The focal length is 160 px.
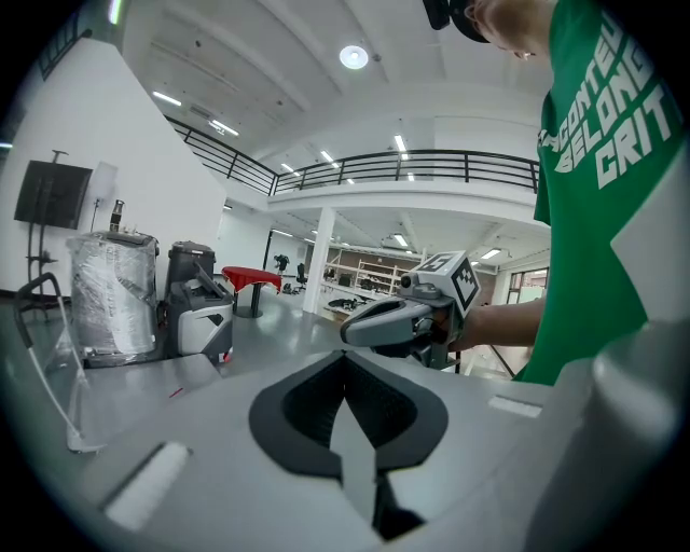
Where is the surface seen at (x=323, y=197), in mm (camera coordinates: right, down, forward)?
(-443, -1659, 3405)

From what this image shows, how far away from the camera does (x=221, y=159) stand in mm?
2984

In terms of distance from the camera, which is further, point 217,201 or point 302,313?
point 302,313

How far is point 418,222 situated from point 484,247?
1.922 meters

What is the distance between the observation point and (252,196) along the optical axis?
3.950 meters

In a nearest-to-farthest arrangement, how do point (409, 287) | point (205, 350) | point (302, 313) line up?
point (409, 287), point (205, 350), point (302, 313)

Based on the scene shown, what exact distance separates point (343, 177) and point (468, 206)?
3.052 metres

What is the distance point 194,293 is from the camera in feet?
3.664

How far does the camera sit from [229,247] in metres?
4.752

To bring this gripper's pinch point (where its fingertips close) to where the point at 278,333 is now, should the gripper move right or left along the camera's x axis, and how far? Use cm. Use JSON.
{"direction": "left", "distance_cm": 95.7}

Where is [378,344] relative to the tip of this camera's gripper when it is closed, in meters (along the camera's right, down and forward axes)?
(0.031, 0.028, 0.063)

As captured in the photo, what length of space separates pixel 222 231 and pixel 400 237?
5417mm

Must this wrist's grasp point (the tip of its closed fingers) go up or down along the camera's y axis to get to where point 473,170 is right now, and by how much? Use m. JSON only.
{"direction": "up", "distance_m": 1.853}

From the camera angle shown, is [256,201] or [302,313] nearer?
[302,313]

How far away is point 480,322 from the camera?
191 mm

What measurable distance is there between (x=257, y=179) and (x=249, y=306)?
12.921 feet

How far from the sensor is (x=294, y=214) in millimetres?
5404

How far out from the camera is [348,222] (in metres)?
4.874

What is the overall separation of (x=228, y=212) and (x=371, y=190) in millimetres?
4575

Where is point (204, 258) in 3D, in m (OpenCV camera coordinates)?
(-1.667, -0.174, 1.596)

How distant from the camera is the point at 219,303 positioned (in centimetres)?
117.1

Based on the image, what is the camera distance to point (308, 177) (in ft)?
13.814

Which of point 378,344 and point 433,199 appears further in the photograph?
point 433,199

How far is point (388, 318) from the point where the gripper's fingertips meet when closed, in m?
0.075

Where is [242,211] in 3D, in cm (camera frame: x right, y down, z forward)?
(-350.4, -209.7, 489.4)

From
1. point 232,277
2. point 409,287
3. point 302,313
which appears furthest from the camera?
point 302,313

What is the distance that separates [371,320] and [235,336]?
2.228m
